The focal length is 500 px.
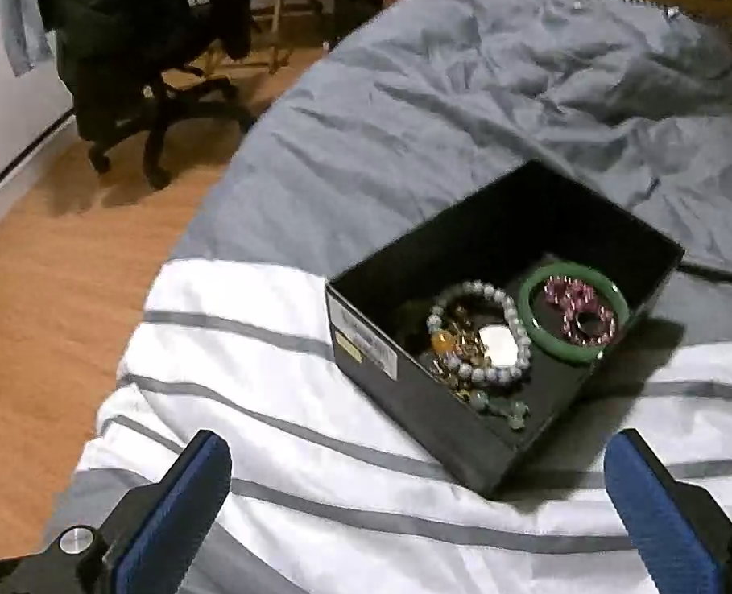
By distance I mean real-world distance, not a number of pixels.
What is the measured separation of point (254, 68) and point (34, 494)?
70.04 inches

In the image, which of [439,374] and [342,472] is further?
[439,374]

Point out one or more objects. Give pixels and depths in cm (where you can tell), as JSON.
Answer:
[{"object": "pink bead bracelet", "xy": [579, 307]}, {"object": "duvet", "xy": [506, 93], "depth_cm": 42.9}, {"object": "grey bead bracelet", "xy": [480, 344]}, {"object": "black open box", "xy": [619, 238], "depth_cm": 28.0}]

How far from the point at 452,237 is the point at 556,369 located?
0.324 feet

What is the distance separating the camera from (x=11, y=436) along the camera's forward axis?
0.870m

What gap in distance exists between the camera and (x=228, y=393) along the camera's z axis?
27.9 centimetres

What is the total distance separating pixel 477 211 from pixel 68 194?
165.8cm

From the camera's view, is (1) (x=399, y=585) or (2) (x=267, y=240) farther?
(2) (x=267, y=240)

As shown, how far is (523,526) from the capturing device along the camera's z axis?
0.632 feet

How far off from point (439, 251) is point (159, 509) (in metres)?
0.225

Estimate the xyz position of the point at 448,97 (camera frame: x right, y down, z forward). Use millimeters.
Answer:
(70, -177, 411)

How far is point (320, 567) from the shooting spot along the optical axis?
20.5 centimetres

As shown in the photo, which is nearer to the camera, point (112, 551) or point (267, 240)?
point (112, 551)

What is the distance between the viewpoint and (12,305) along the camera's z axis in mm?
1151

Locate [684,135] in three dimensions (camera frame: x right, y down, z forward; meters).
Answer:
(0.299, -0.158, 0.386)

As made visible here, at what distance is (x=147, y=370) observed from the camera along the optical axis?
1.024ft

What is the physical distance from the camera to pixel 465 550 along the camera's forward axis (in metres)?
0.194

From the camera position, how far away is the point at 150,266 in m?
1.176
